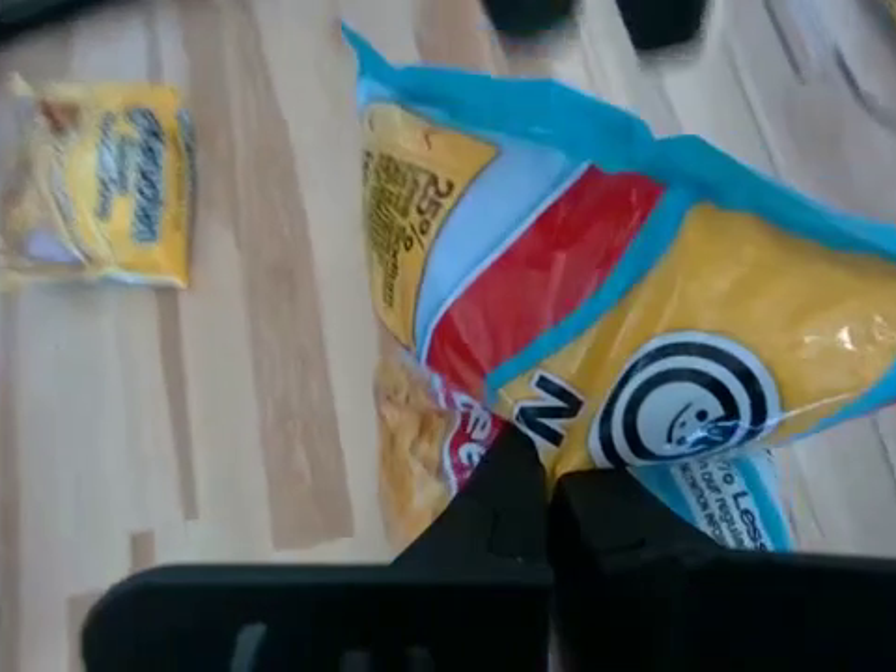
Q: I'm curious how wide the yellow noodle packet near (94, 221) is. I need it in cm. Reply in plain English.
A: Best guess: 10.6 cm.
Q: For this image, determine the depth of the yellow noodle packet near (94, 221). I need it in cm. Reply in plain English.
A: Estimated at 34.7 cm.
